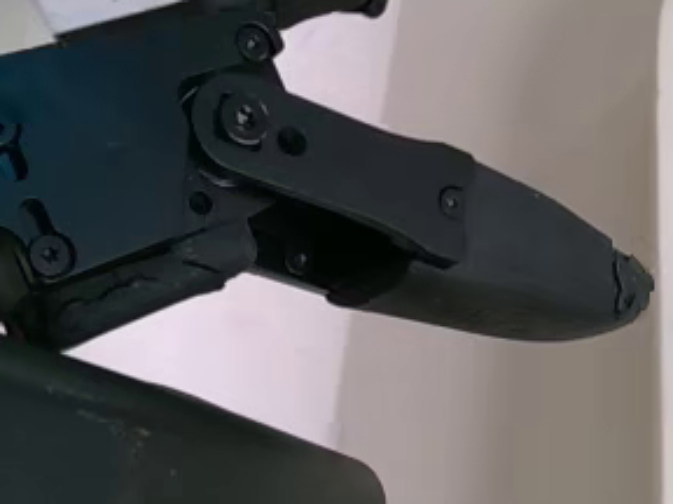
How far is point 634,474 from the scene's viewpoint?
2.238ft

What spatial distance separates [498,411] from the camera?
729 mm

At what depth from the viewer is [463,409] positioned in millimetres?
736

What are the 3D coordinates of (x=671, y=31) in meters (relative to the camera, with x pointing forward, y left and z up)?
(0.728, -0.265, 0.175)

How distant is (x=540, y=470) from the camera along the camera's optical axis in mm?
701

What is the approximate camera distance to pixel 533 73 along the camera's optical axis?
871 mm

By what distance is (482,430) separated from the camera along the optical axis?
72.6 centimetres

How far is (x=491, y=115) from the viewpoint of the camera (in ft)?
2.830

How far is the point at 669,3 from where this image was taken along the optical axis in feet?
2.434

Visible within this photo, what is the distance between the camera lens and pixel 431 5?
938 mm
